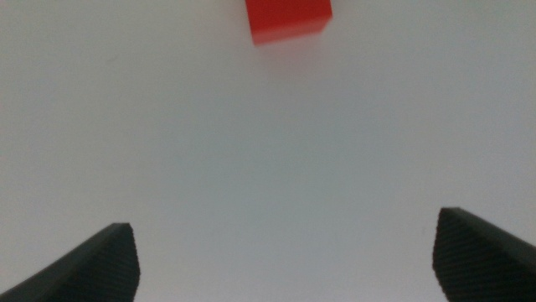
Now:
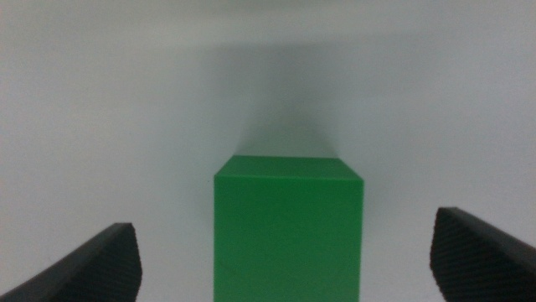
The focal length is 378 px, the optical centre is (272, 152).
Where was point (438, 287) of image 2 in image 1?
on the gripper
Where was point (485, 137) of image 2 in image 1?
out of view
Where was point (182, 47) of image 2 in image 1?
out of view
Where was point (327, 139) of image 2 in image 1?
out of view
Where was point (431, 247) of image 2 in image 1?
on the gripper
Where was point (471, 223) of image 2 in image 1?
on the gripper
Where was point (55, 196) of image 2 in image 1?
out of view
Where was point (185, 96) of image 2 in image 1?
out of view
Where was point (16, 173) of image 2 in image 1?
out of view
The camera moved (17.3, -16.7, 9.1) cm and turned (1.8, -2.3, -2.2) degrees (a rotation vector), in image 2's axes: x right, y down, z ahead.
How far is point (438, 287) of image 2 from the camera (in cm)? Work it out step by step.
Match in image 1: it moves with the camera, so can't triangulate
Depth ≈ 9.5 cm
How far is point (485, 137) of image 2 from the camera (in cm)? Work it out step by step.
Match in image 1: out of view, so can't triangulate
Depth ≈ 16.9 cm
